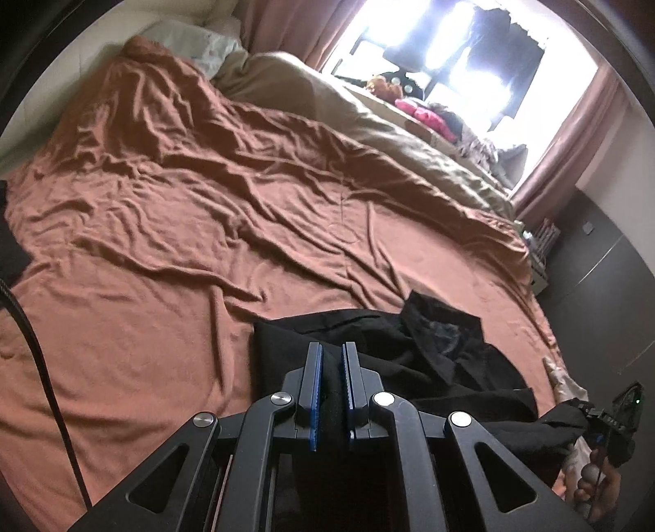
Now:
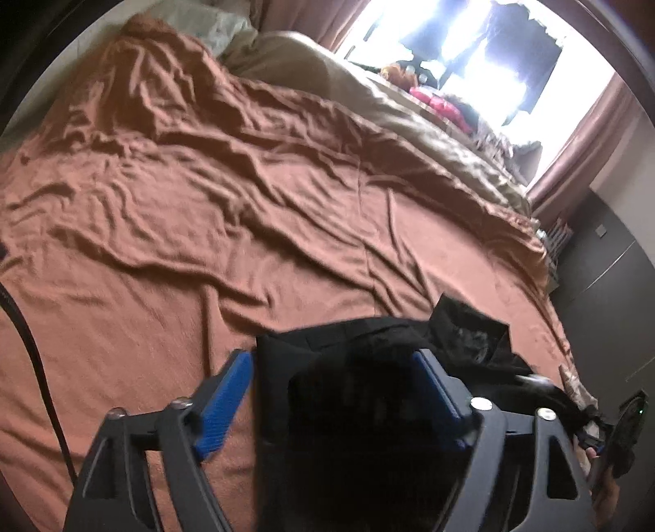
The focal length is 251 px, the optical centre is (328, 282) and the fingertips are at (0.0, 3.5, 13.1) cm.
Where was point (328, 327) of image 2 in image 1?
[309, 316]
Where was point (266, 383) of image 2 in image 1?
[261, 357]
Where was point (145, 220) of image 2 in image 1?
[160, 234]
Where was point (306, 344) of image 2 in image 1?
[293, 328]
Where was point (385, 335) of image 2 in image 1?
[358, 323]
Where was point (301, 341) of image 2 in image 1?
[288, 326]
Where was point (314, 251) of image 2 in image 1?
[300, 258]
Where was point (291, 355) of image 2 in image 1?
[280, 336]
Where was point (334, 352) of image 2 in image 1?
[316, 336]
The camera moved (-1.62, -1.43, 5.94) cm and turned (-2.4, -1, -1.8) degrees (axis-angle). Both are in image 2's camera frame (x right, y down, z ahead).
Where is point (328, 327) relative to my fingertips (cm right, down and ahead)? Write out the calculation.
In image 1: (309, 316)
Lens distortion: small
With the camera's turn undone = (309, 316) rotated by (2.4, 1, 1.8) degrees = (313, 305)
Parallax in y = 305 - 327 = -22 px
Pixels from centre = 305 - 282 = 23 px
Depth = (focal length · move down - pixels from centre · move ahead) / parallax = (251 · (-1.43) - 23 · 5.94) / (-22) = (-358.93 - 136.62) / (-22) = -495.55 / (-22) = 22.5 cm
Right of the camera = (x - centre x) · depth / focal length = (328 - 328) · 22.5 / 251 = 0.0 cm
Down from the camera = (y - centre y) · depth / focal length = (327 - 282) · 22.5 / 251 = 4.0 cm
Offset = (right, down, depth) - fingertips = (0.0, 4.0, 22.5) - (0.0, 3.5, 13.1) = (0.0, 0.5, 9.4) cm
Between the fingers? no
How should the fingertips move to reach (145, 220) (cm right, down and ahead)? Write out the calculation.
In image 1: (160, 234)
Lens distortion: too large to triangulate
Depth ≈ 21.5 cm
Right of the camera ≈ -20.0 cm
Down from the camera ≈ -6.8 cm
Offset = (right, down, depth) - fingertips = (-20.0, -6.8, 21.5) - (0.0, 3.5, 13.1) = (-20.0, -10.3, 8.4) cm
Between the fingers? no
